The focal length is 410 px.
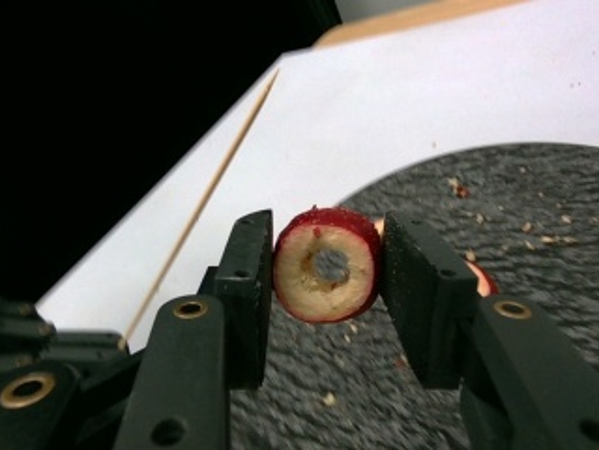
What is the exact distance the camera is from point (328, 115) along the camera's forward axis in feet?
1.266

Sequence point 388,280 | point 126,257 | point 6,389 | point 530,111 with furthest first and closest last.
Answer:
1. point 126,257
2. point 530,111
3. point 388,280
4. point 6,389

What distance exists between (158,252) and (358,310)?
0.315 meters

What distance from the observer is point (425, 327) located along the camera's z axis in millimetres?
79

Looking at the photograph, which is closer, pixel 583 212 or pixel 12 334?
pixel 583 212

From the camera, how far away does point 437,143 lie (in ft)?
0.889

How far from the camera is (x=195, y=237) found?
1.194 ft

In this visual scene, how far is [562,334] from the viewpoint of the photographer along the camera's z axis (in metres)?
0.062

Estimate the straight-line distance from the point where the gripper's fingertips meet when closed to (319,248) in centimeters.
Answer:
0.7

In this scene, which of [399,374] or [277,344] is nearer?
[399,374]

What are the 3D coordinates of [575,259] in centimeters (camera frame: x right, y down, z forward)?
(10.8, 1.4, 15.9)

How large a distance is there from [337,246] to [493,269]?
0.105 m

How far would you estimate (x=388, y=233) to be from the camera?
104 millimetres

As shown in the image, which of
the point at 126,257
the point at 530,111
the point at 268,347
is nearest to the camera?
the point at 268,347

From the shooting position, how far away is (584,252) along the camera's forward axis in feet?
0.520

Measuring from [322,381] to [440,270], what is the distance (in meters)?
0.126

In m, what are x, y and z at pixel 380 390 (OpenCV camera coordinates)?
(0.034, 0.069, 0.168)

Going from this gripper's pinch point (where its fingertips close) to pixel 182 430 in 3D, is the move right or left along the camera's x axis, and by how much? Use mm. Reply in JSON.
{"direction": "left", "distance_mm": 22}

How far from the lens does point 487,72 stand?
295 millimetres

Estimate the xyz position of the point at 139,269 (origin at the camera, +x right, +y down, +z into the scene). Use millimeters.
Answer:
(-150, 41, 380)

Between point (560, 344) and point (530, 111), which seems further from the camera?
point (530, 111)

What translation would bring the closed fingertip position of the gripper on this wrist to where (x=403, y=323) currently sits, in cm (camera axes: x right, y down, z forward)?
(1.5, 1.5, -2.2)

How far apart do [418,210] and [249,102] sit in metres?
0.378

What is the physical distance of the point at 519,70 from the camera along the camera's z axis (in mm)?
276

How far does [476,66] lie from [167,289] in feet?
0.974

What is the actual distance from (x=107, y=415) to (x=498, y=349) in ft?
0.198

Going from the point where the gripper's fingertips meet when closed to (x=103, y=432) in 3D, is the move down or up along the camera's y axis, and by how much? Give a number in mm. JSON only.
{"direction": "down", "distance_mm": 24}
